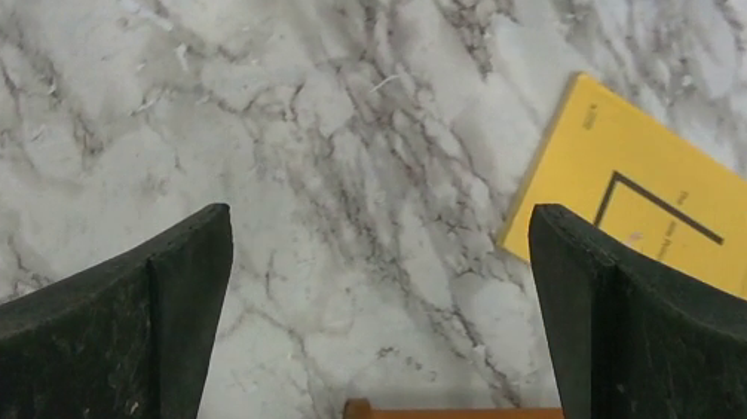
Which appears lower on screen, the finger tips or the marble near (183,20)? The finger tips
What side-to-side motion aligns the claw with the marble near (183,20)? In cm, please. 13.4 cm to the left
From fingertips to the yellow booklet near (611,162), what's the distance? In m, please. 0.323 m
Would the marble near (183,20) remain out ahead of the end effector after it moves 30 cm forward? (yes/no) No
